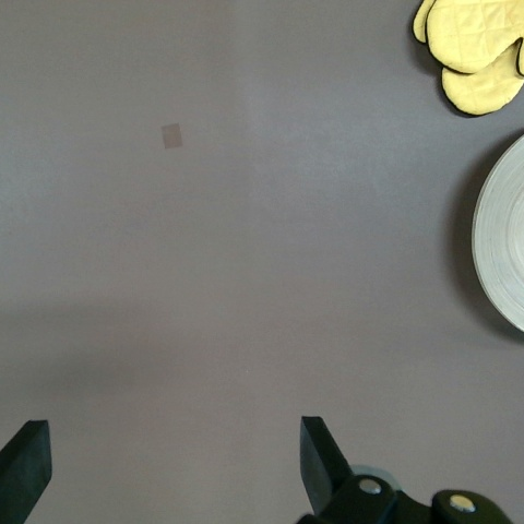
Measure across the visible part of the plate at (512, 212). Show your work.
Physical span ≈ 21.5 cm
Edge pixels: (511, 146), (511, 322)
Span in pixels = 322 - 146 = 176 px
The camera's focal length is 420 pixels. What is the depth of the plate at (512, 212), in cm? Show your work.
Distance from the camera = focal length · physical span / span in pixels = 420 · 21.5 / 176 = 51.3 cm
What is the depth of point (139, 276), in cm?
56.4
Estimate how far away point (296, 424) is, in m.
0.585
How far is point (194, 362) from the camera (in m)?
0.577
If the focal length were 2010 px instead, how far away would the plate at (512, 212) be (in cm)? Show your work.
Distance from the camera = focal length · physical span / span in pixels = 2010 · 21.5 / 176 = 245.5 cm
